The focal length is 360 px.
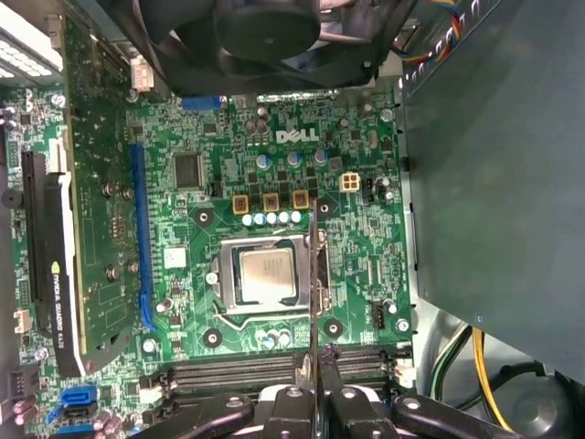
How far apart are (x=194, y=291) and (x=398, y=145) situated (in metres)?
0.162

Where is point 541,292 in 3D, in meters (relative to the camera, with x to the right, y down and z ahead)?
(0.084, 0.023, 0.121)

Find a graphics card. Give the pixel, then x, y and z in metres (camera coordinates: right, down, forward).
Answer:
[55,265], at (-0.101, 0.018, 0.153)

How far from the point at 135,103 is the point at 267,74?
10.1 cm

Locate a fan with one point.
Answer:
(266, 27)

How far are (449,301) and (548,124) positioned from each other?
0.359 ft

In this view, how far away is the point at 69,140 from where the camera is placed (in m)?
0.152

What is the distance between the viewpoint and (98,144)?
17.3 cm

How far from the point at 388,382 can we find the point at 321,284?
7.3 centimetres

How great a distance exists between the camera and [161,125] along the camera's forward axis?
226mm

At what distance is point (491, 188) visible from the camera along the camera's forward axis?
147 mm

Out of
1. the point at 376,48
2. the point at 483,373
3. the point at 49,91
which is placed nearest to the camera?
the point at 376,48

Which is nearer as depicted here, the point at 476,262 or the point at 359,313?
the point at 476,262

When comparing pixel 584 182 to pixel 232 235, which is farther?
pixel 232 235

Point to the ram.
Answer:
(313,284)

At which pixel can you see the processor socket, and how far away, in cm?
[266,275], 22.0 cm

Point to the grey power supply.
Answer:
(494, 155)

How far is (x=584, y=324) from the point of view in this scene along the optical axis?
10.4 cm

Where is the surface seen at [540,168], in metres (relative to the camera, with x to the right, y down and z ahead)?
(0.081, -0.018, 0.117)

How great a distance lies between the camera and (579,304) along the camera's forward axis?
0.105m

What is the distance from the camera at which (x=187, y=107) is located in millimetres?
223

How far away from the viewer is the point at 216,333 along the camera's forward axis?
225mm
